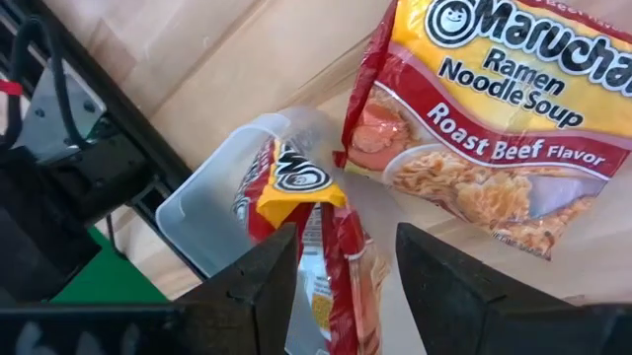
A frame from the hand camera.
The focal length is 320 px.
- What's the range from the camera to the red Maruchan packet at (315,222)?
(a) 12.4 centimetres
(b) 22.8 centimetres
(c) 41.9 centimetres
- (a) 12.4 centimetres
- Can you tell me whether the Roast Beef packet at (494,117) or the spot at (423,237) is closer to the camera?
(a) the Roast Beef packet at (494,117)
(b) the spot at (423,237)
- (b) the spot at (423,237)
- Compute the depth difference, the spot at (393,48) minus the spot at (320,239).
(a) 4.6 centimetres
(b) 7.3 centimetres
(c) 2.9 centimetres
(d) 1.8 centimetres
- (c) 2.9 centimetres
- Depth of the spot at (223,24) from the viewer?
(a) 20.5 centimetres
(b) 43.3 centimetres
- (a) 20.5 centimetres
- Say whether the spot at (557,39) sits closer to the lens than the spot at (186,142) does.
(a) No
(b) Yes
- (b) Yes
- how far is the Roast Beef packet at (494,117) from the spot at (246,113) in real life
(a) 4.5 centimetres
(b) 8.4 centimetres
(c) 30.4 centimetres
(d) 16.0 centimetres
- (d) 16.0 centimetres
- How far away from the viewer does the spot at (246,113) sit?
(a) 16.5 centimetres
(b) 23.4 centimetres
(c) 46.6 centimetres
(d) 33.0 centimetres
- (b) 23.4 centimetres
